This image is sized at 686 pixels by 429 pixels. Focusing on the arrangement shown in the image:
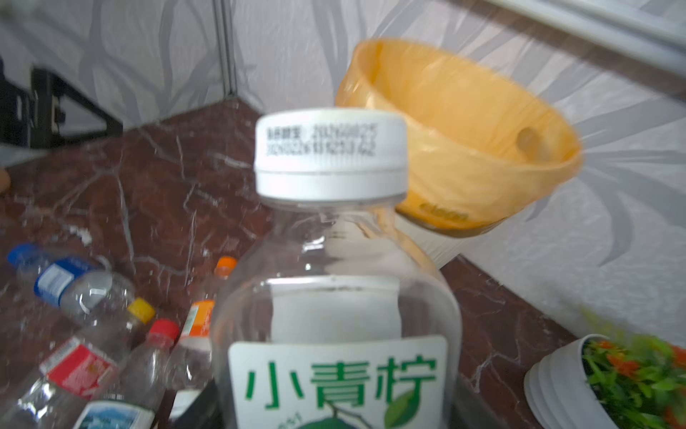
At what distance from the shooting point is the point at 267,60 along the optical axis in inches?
25.04

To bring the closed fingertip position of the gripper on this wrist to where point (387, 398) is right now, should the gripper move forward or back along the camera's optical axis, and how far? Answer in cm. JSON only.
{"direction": "back", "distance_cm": 4.2}

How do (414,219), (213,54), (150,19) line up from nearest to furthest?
(414,219), (150,19), (213,54)

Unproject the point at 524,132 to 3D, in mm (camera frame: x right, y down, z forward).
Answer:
(262, -108, 331)

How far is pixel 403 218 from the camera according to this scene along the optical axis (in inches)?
10.62

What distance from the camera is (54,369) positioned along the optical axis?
0.791 ft

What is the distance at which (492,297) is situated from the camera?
478mm

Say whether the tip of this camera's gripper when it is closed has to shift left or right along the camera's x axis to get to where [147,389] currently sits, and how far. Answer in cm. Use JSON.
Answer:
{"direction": "left", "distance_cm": 19.6}

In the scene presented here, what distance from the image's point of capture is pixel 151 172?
491 millimetres

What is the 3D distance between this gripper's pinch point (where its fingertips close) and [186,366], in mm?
267

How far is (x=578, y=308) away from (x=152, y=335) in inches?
28.34

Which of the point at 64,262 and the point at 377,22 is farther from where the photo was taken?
the point at 377,22

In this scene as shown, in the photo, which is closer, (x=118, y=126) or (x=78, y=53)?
(x=118, y=126)

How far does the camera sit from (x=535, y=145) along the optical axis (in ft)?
1.01

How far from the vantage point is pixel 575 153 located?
23.5 cm

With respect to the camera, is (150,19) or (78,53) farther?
(150,19)

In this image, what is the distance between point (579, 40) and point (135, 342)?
0.68 metres

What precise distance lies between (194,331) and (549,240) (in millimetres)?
589

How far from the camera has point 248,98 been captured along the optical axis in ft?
2.40

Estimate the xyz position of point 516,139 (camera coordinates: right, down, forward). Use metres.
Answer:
(0.258, -0.101, 0.342)

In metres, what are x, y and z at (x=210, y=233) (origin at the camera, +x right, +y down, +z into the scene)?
(-0.223, 0.029, 0.437)

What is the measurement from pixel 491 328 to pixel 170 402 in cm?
50.4

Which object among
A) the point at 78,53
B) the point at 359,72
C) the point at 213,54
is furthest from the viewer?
the point at 213,54

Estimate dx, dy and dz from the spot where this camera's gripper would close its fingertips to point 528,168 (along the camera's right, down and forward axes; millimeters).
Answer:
(164, -88, 107)

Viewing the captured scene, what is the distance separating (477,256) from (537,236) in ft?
0.37

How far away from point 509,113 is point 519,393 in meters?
0.40

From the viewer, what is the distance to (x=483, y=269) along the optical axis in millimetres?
528
